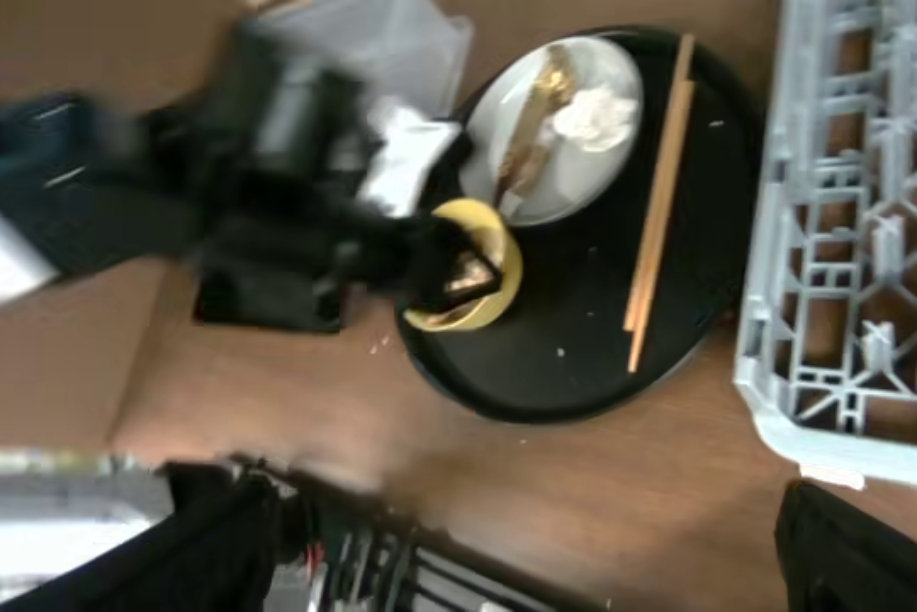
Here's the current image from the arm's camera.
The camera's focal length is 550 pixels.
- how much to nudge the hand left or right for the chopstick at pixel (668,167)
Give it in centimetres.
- right: 11.0 centimetres
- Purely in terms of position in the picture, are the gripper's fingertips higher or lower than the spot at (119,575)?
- higher
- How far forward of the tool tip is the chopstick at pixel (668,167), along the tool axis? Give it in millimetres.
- 366 millimetres
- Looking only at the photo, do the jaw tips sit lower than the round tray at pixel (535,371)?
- yes
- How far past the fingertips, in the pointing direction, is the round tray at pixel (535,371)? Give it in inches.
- 12.7 inches
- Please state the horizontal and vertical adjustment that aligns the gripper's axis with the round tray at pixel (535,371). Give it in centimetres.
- right: 0.7 centimetres, down: 17.1 centimetres
